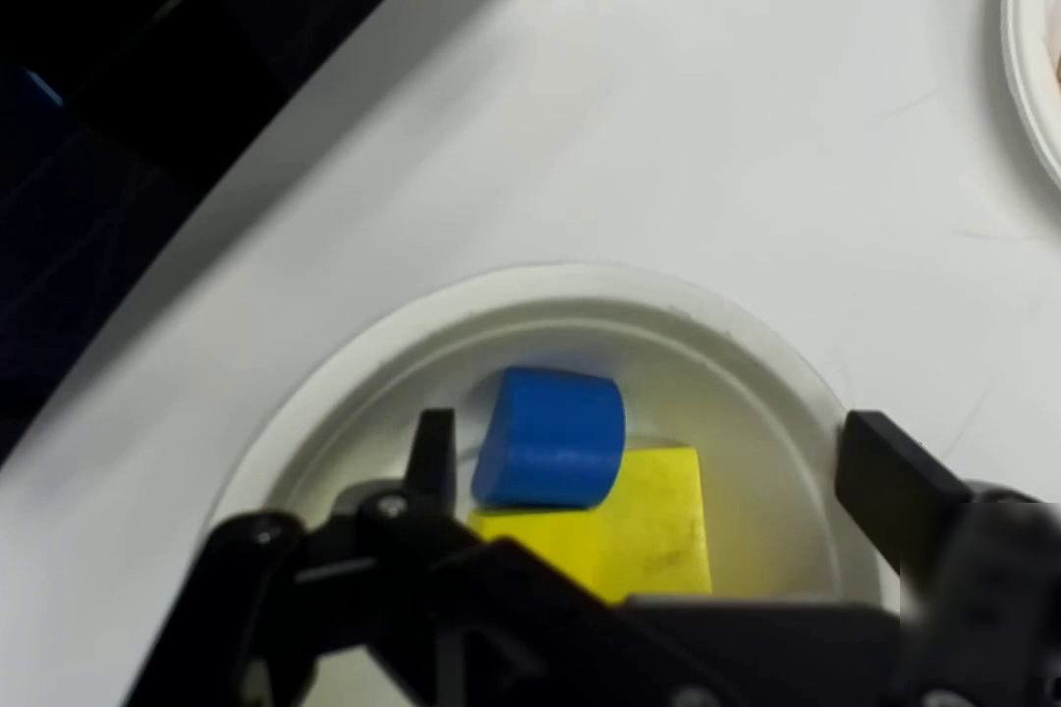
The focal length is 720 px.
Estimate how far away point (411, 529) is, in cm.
10.9
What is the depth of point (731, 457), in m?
0.18
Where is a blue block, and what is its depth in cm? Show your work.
Location: (548, 462)
Opposite edges: (488, 433), (622, 452)
Apparent size = √((622 − 488)² + (452 − 433)²) = 135 px
Actual size ≈ 3.4 cm
Distance from the camera = focal length × actual size / apparent size = 720 × 3.4 / 135 = 18.1 cm
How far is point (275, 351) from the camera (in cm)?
19.7
